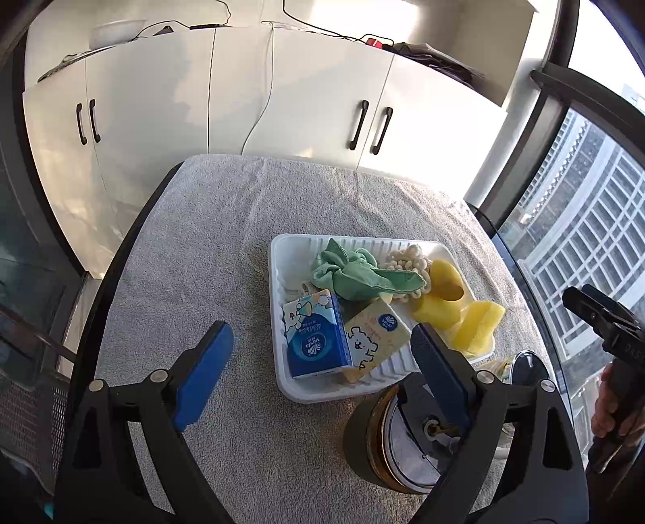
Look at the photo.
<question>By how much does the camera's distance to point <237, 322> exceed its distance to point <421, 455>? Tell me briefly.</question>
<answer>The difference in camera distance, point <237, 322> minus point <421, 455>, is 14.4 centimetres.</answer>
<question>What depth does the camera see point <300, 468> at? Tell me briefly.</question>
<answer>The camera is separated from point <300, 468> by 16.4 centimetres.</answer>
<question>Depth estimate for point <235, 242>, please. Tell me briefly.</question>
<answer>The z-distance from the camera to point <235, 242> is 32.2 centimetres.</answer>
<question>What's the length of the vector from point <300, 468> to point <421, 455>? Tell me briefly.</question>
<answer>The straight-line distance between point <300, 468> and point <421, 455> is 12.0 centimetres.</answer>
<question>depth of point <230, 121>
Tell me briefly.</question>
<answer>The depth of point <230, 121> is 48.6 centimetres.</answer>
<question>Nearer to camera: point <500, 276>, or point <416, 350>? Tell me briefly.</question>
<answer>Between point <500, 276> and point <416, 350>, the one more in the foreground is point <416, 350>.</answer>
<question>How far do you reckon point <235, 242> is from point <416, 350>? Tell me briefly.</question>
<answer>Measured point to point, point <235, 242> and point <416, 350> are 27.6 centimetres apart.</answer>
